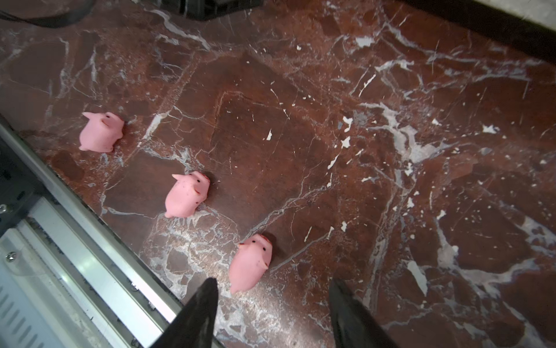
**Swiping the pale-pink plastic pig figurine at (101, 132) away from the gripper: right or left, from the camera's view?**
left

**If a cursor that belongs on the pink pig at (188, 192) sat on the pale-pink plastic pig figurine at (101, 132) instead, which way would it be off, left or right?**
left

